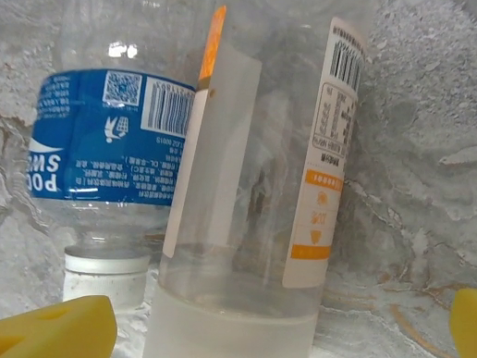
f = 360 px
Query: is the blue bottle at (111, 136) on the left or right of the robot's hand in this shot?
Result: Left.
Query: To get to the blue bottle at (111, 136) in this view, which way must the orange bottle at (260, 228) slide, left or right?
Result: Left.
Query: Given the blue bottle at (111, 136), is the orange bottle at (260, 228) down or up from it in the picture?
Result: Down.
